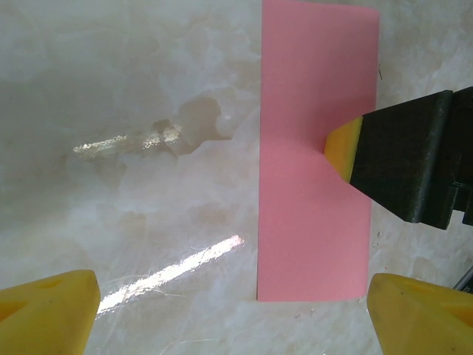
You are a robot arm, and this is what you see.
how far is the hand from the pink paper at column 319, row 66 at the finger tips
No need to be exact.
7 in
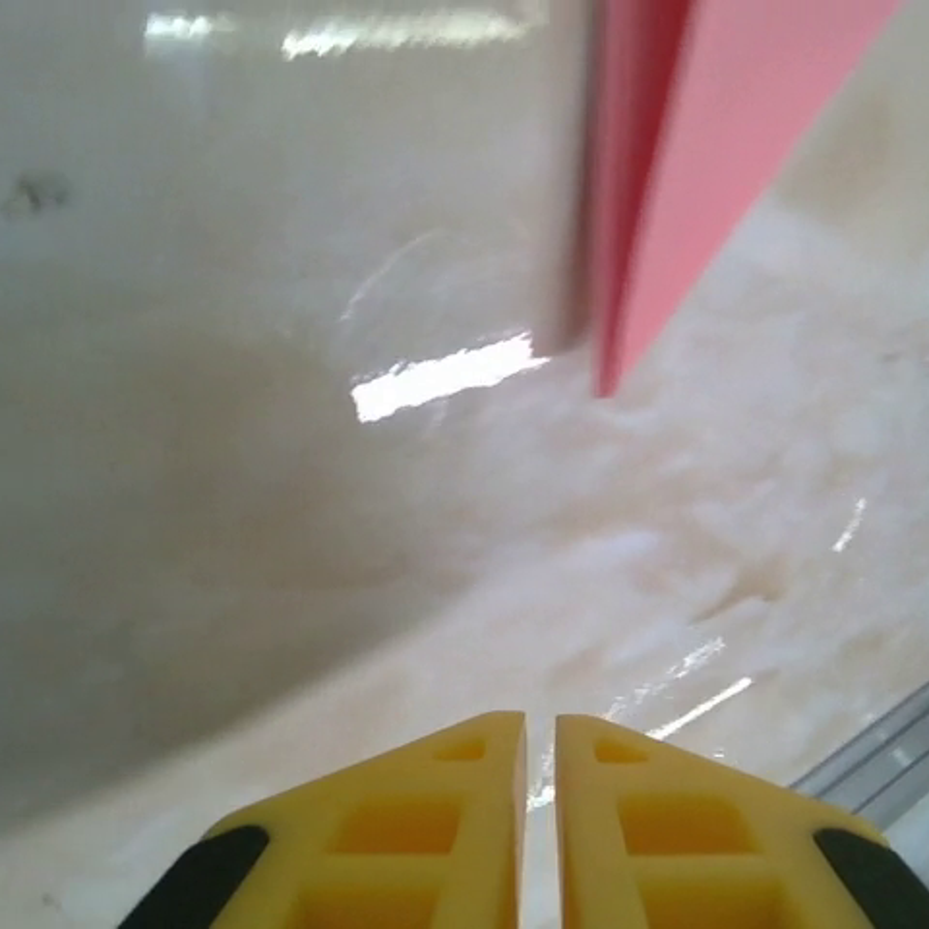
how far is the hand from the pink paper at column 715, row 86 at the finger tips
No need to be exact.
3 in
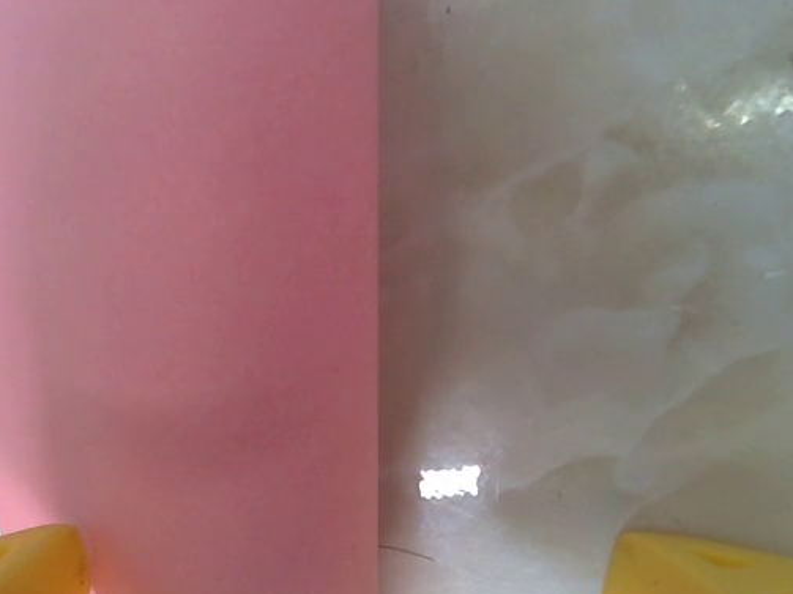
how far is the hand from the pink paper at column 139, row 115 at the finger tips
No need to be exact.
3 in
